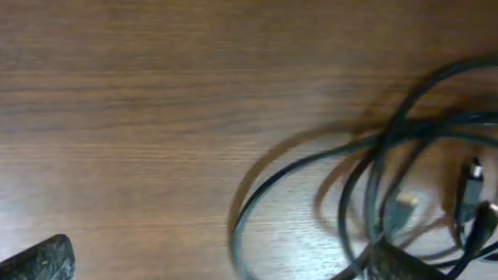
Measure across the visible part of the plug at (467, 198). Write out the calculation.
Actual size ~ 5.3 cm
Opposite edges: (463, 223), (475, 157)
Apparent size = sqrt((475 - 463)**2 + (223 - 157)**2) = 67 px
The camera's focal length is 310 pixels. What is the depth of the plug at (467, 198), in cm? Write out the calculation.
Distance from the camera = focal length * actual size / apparent size = 310 * 5.3 / 67 = 24.5 cm
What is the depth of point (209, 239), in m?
0.205
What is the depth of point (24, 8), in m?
0.146
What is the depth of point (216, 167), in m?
0.190
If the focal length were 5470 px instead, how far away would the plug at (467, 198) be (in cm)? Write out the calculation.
Distance from the camera = focal length * actual size / apparent size = 5470 * 5.3 / 67 = 432.7 cm
